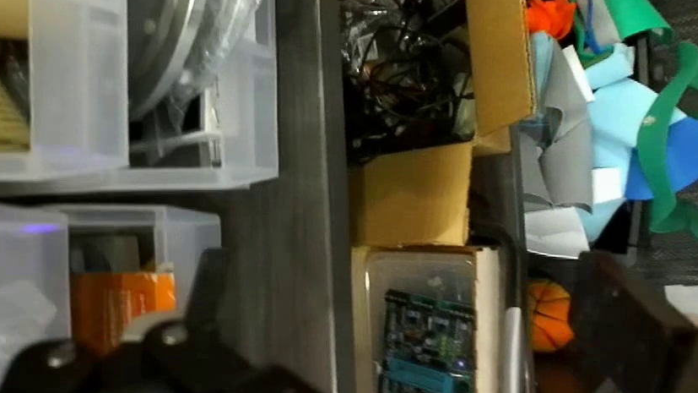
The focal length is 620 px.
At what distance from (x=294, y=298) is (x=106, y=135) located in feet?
0.569

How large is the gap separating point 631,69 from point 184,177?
30.56 inches

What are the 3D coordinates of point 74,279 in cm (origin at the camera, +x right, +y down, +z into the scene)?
(-20.8, 6.3, 45.2)

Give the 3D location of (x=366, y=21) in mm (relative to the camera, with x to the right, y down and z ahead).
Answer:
(19, -194, 695)

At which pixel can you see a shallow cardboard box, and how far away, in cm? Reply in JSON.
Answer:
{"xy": [487, 324], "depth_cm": 61.1}

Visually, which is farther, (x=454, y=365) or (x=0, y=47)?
(x=454, y=365)

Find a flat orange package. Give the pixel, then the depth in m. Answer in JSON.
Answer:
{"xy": [121, 302], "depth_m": 0.396}

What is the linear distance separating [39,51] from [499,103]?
0.420m

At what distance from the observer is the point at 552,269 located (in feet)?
4.283

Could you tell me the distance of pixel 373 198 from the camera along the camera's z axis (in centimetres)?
66.0

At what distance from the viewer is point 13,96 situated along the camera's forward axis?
1.120 feet

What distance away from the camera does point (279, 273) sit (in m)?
0.413

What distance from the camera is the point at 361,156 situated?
0.693 m

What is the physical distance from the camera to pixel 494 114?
588mm

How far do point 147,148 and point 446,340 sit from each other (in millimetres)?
371

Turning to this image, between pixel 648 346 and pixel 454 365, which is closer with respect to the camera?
pixel 648 346

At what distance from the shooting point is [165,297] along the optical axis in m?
0.358

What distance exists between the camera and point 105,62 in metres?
0.288

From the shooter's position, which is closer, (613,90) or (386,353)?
(386,353)
